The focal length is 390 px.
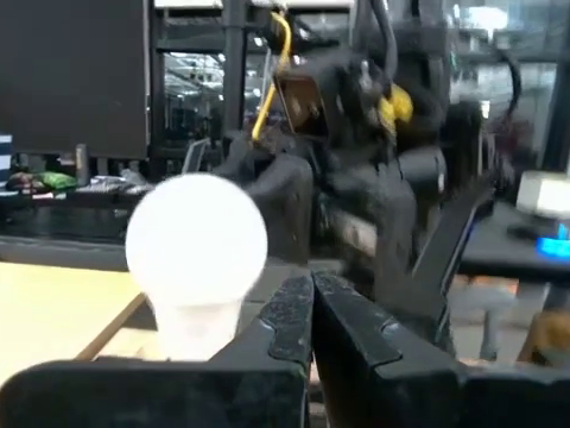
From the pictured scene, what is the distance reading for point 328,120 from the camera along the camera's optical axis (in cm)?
22.0

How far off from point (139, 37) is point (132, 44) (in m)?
0.079

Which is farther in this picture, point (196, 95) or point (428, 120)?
point (196, 95)

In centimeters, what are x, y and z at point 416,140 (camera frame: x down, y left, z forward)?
(-4.9, -8.9, 26.5)

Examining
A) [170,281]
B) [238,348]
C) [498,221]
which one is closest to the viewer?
[238,348]

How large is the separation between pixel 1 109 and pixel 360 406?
3.822m

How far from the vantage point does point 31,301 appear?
663mm

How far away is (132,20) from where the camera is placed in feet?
9.547

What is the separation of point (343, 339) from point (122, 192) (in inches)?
68.17

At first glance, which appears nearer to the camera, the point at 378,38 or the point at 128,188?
the point at 378,38

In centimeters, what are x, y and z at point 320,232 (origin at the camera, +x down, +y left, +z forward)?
(1.0, -1.9, 21.0)

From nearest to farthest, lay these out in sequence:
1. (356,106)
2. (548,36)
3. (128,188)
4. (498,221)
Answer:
(356,106) → (498,221) → (128,188) → (548,36)

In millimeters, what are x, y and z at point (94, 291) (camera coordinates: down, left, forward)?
(152, 372, 727)

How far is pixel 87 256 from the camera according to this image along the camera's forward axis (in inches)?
111.17

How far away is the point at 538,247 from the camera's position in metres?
0.782

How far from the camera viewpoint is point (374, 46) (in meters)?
0.230

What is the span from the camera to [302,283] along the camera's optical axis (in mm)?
91

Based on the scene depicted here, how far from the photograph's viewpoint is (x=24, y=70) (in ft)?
9.615

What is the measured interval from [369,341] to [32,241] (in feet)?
11.871

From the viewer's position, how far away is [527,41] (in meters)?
2.960

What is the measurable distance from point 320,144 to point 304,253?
6.8 cm

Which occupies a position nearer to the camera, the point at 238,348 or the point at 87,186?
the point at 238,348

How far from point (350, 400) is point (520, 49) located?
11.934ft
